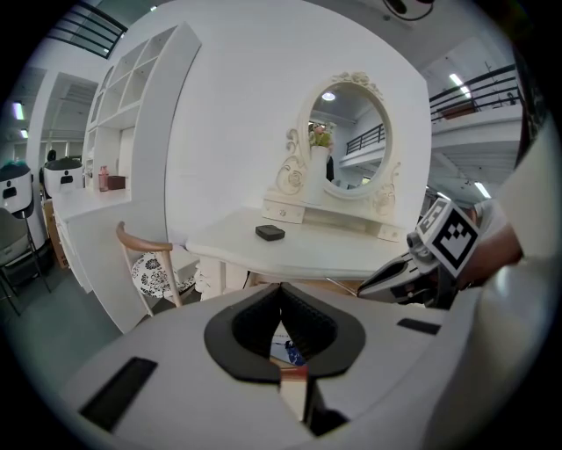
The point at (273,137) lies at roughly 57.5 cm from the camera.
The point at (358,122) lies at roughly 54.2 cm from the camera.
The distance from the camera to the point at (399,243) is 54.0 cm.
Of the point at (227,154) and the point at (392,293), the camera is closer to the point at (392,293).
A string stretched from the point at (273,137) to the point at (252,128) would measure 11.9 cm.
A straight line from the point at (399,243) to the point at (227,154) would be 99.3 cm long.
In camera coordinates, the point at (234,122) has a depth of 56.7 cm.
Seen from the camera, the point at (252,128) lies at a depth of 57.1 cm.
